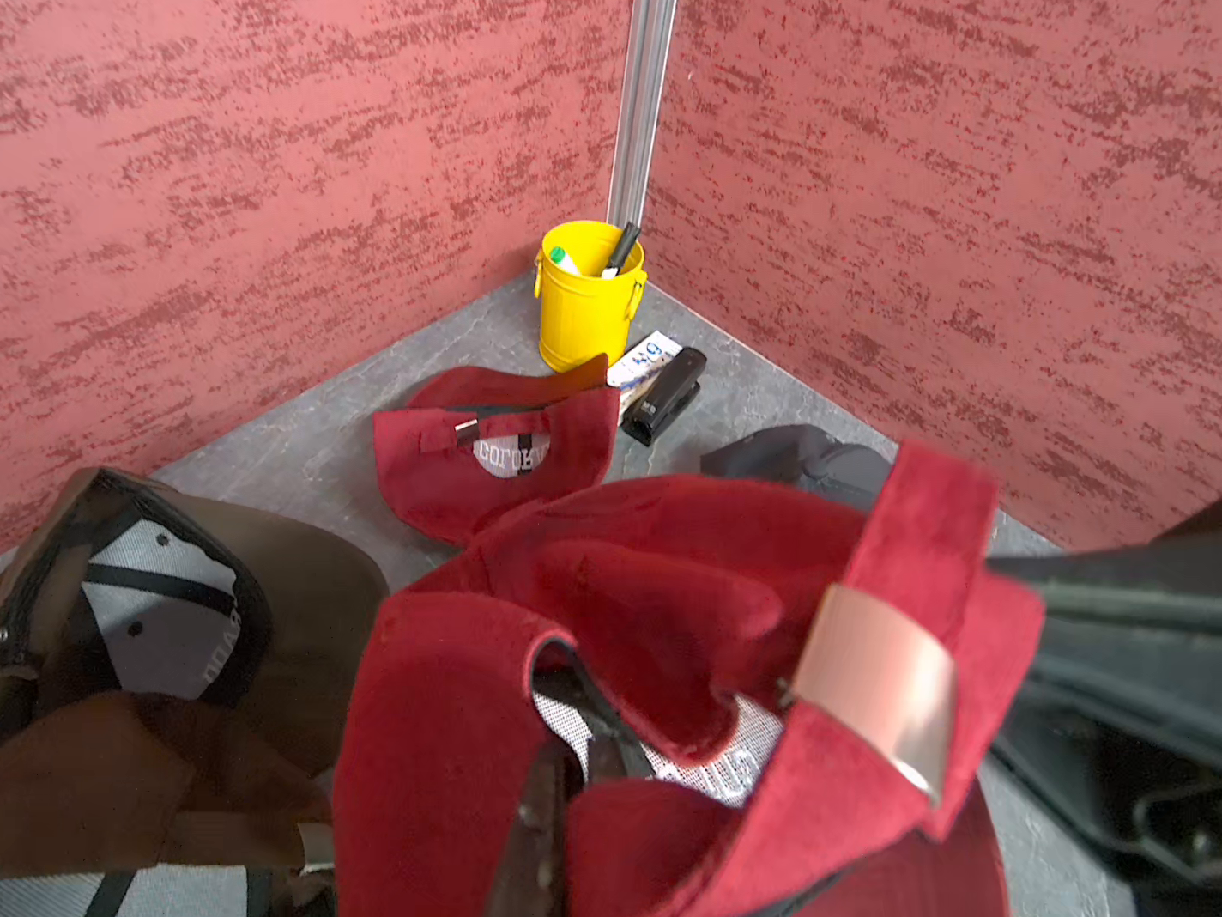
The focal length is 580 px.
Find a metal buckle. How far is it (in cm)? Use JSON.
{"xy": [874, 669], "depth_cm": 7.9}
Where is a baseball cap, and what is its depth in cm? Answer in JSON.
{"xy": [497, 440], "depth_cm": 51.9}
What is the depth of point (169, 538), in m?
0.408
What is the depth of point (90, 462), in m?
0.458
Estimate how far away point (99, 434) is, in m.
0.451
